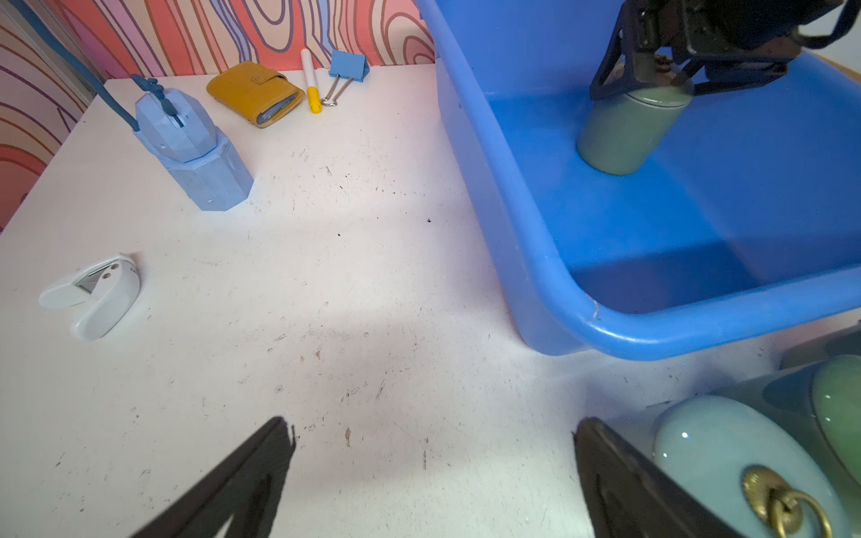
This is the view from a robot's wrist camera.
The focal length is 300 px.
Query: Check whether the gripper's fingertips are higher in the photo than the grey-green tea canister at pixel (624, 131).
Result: No.
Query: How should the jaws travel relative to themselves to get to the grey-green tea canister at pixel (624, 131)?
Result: Right 0.199 metres, then up 0.063 metres, then forward 0.273 metres.
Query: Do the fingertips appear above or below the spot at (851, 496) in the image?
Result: Above.
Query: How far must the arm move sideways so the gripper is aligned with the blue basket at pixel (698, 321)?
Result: Right 0.114 metres.
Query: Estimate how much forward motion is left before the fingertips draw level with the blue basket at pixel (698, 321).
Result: 0.042 metres.
